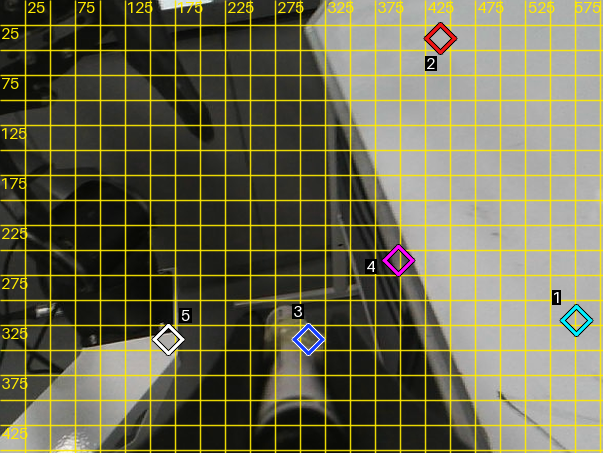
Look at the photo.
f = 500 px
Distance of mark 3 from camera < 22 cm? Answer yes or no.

yes

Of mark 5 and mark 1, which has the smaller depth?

mark 1

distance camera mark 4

43.4 cm

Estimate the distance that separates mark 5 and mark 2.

39.6 cm

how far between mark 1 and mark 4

15.6 cm

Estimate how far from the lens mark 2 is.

49.7 cm

